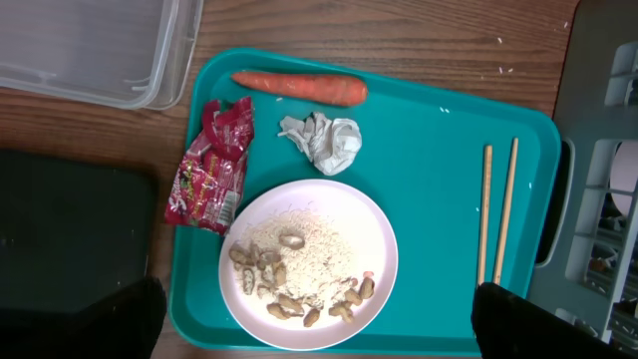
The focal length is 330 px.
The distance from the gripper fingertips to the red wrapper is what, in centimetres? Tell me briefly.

I'd put it at 23 cm.

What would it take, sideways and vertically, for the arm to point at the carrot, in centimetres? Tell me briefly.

Go 2 cm to the left and 2 cm up.

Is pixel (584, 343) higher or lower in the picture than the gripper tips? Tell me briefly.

Pixel (584, 343) is lower in the picture.

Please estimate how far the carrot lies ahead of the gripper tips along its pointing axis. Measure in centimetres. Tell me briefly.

Looks like 24 cm.

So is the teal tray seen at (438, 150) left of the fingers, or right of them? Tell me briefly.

Hmm, right.

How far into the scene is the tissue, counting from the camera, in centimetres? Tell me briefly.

Approximately 31 cm.

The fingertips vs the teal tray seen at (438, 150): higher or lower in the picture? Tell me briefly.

In the picture, the fingertips appear lower than the teal tray seen at (438, 150).

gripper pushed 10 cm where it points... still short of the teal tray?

Yes.

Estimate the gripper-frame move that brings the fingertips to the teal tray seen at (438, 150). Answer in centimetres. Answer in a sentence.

Shift 13 cm to the right, 6 cm down and 27 cm forward.

